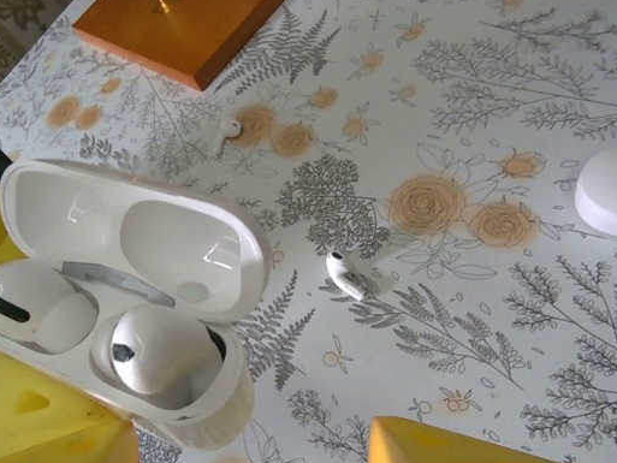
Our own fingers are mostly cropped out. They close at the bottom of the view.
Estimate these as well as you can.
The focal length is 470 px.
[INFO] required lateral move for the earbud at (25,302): Left
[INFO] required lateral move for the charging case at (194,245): Left
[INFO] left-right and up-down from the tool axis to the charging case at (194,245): 1.1 cm left / 3.9 cm up
